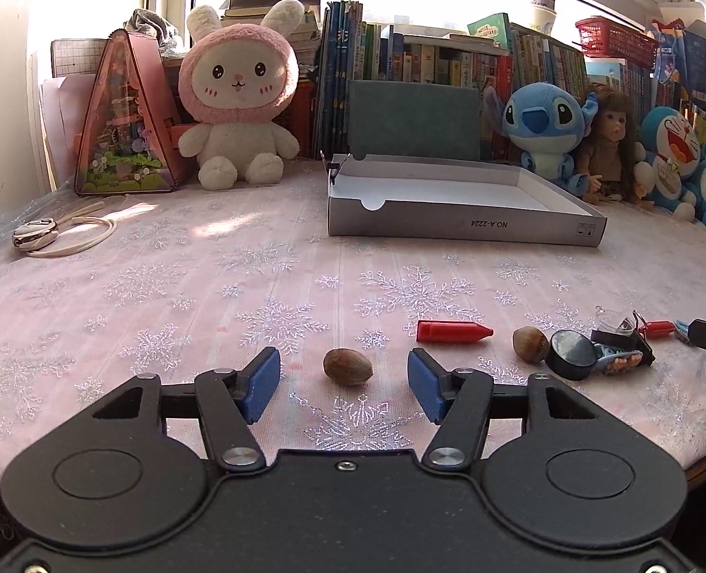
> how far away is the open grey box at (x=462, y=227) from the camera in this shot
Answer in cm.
30.6
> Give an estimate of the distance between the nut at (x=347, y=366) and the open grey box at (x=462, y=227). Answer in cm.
19.8
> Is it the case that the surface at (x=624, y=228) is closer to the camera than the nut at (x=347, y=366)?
No.
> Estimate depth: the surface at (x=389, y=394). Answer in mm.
163
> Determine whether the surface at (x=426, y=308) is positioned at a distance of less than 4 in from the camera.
No.
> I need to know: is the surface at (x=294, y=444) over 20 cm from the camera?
No.
